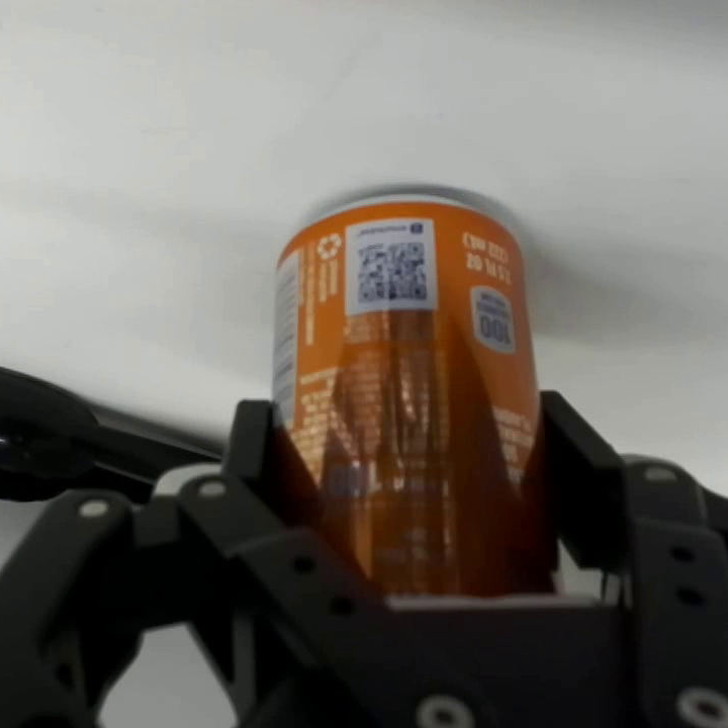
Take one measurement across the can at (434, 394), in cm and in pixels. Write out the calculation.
Physical span ~ 5.2 cm
Endpoints: (276, 412), (536, 383)
Span in pixels = sqrt((536 - 276)**2 + (412 - 383)**2) = 262 px
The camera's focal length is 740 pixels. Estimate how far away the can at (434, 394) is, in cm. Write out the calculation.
Depth = focal length * physical span / span in pixels = 740 * 5.2 / 262 = 14.7 cm
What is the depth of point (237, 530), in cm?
10.9
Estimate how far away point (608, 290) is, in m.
0.183
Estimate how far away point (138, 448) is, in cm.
31.1
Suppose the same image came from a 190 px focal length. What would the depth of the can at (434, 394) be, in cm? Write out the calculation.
Depth = focal length * physical span / span in pixels = 190 * 5.2 / 262 = 3.8 cm
